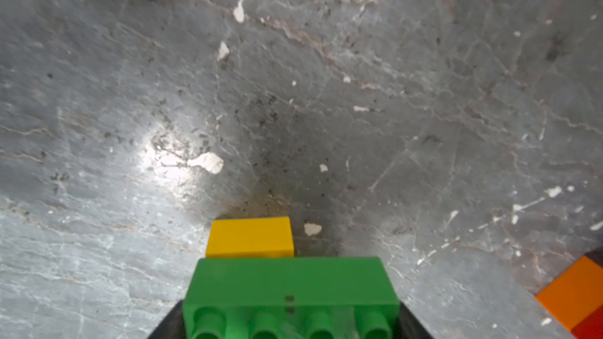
* **remaining TCP advance to the yellow brick at (250, 236):** 0.9 in.
* **the green brick at (289, 280) depth along approach from the jaw tips:** 0.3 in.
* **the green brick at (289, 280) up/down from approach axis (gripper frame):** Up: 0.3 in.
* **offset from gripper axis to the yellow brick at (250, 236):** Left: 0.7 in, then up: 0.4 in.
* **hand lateral shift for the green brick at (289, 280):** Left: 0.1 in.
